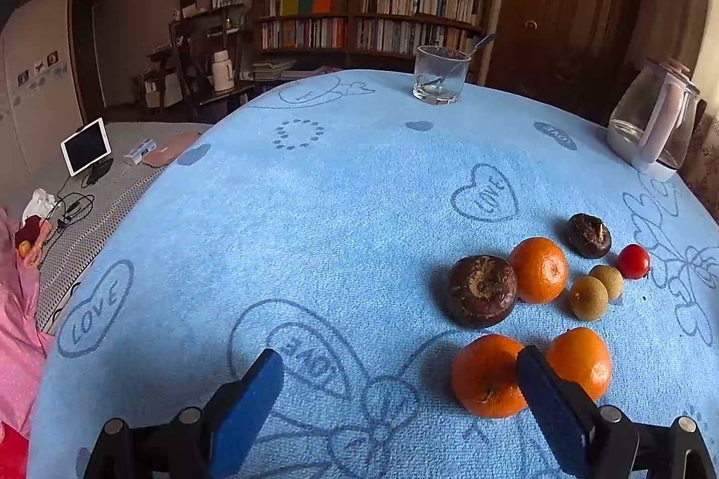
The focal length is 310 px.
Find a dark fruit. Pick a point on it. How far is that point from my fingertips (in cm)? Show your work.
Where the fingertips would meet: pixel (397, 344), depth ≈ 13.1 cm
Dark fruit: pixel (483, 285), depth ≈ 15.8 cm
Forward = object depth - fingertip depth = 15.8 - 13.1 = 2.7 cm
Right of the fingertips ≈ 4.5 cm
Down from the fingertips ≈ -2.4 cm
Distance = √(forward² + right² + down²) = √(2.7² + 4.5² + (-2.4)²) = 5.8 cm
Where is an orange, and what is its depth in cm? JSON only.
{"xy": [483, 369], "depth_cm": 11.9}
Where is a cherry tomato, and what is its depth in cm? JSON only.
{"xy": [633, 261], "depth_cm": 19.4}
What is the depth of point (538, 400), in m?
0.091
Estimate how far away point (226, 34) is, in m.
1.377
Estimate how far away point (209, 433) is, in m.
0.061
